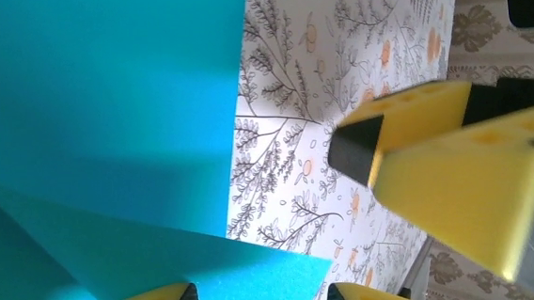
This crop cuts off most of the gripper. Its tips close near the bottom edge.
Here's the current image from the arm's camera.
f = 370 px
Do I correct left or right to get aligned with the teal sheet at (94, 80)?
I'm going with left.
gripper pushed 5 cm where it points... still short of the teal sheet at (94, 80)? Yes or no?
No
